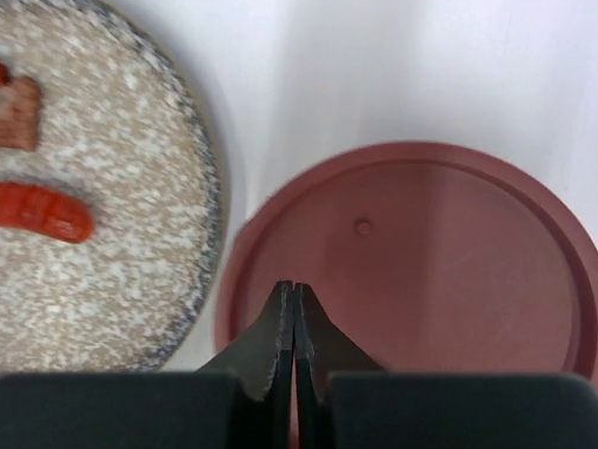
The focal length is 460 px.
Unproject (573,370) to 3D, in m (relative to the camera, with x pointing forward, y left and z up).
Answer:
(0.171, -0.103, -0.055)

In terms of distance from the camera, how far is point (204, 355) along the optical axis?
29.3 cm

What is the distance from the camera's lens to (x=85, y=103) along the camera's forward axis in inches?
11.24

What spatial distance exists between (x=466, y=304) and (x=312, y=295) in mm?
74

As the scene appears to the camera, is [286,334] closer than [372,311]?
Yes

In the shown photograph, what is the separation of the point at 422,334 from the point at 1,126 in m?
0.277

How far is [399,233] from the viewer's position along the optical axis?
174mm

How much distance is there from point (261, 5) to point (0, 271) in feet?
0.791

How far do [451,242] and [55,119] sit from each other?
0.825 ft

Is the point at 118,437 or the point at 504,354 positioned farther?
the point at 504,354

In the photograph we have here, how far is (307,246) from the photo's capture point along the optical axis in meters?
0.178

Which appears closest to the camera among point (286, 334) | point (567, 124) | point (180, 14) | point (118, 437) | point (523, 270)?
point (118, 437)

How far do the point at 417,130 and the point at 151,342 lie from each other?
0.204 m

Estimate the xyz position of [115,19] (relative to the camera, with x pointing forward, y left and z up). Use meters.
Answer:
(0.265, 0.105, 0.117)

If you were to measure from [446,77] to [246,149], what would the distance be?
0.399ft

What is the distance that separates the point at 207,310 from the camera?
290 mm

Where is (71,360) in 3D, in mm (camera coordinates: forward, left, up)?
(299, 150, -89)

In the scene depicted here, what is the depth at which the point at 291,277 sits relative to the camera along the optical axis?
18.1 cm

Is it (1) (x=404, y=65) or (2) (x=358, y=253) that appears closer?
(2) (x=358, y=253)

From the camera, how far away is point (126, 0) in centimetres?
28.4

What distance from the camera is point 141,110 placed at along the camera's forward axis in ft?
0.916

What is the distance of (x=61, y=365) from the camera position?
300 millimetres

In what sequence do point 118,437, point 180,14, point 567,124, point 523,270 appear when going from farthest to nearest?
point 180,14 → point 567,124 → point 523,270 → point 118,437
